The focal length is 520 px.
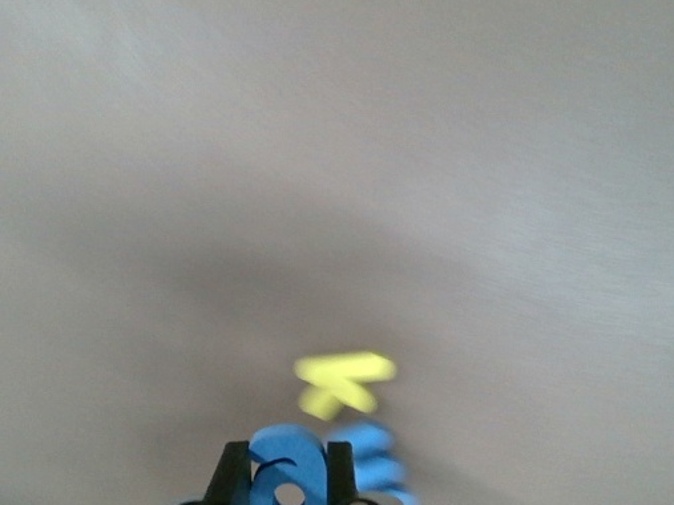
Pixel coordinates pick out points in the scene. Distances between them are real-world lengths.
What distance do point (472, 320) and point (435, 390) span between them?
0.101ft

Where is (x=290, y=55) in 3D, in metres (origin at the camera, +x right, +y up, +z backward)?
(-0.018, 0.077, -0.205)

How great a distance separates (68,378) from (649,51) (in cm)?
26.4

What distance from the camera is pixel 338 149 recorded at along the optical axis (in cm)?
20.4

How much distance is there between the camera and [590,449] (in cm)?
19.2

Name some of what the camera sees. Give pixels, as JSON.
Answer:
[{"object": "blue letter", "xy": [286, 484]}]

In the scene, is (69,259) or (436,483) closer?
(436,483)

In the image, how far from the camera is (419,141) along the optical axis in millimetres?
199

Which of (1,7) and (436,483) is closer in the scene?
(436,483)

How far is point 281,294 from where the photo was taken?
20.7cm

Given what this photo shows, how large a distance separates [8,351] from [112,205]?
8.4cm

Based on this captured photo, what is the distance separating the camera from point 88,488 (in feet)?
0.722

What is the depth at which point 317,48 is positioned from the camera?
20.4cm

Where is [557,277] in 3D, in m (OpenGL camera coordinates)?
(0.082, -0.009, -0.193)

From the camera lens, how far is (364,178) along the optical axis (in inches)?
7.96

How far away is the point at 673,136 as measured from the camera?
0.187 m

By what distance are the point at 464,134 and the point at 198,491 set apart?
0.598ft
